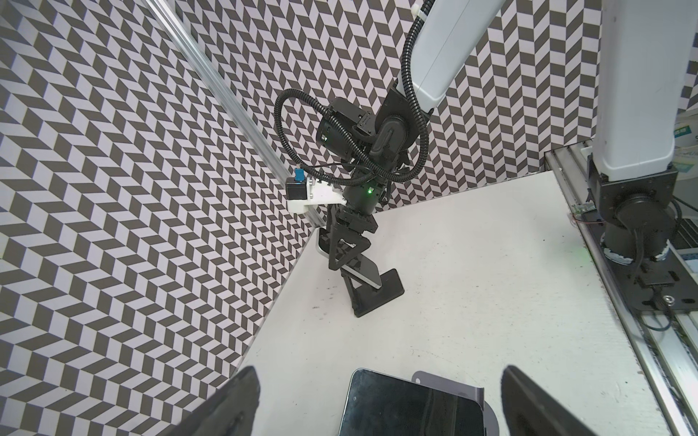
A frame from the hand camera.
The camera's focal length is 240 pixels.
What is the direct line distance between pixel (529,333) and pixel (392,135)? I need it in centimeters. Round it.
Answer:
About 32cm
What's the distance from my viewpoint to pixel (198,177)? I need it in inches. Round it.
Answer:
About 23in
